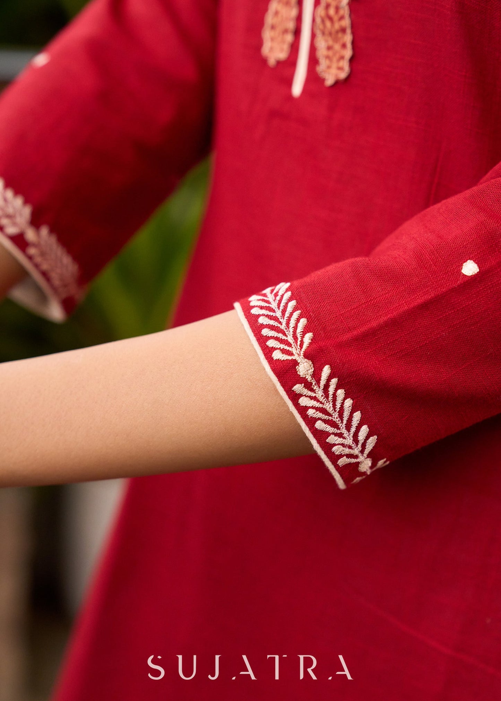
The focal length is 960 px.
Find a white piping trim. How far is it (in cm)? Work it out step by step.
Pixel: (288, 400)
Opposite edges: (233, 305), (343, 489)
Span in pixels = √((343 − 233)² + (489 − 305)²) = 214 px
Real span ≈ 12.5 cm
Distance = focal length × real span ÷ span in pixels = 960 × 12.5 ÷ 214 = 56.1 cm
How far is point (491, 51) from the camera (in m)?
0.615
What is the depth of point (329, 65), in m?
0.681
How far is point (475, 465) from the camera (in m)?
0.645
